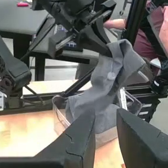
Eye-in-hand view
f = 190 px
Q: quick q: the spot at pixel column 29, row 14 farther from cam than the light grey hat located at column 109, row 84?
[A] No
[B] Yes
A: [B] Yes
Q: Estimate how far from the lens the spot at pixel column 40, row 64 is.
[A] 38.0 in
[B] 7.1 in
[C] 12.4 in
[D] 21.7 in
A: [A] 38.0 in
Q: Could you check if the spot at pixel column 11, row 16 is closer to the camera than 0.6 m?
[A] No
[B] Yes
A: [A] No
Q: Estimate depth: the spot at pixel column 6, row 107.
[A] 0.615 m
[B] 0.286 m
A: [A] 0.615 m
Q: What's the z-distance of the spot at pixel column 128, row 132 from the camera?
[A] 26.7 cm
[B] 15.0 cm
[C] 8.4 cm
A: [C] 8.4 cm
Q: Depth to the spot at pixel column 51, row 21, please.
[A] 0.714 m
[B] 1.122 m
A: [B] 1.122 m
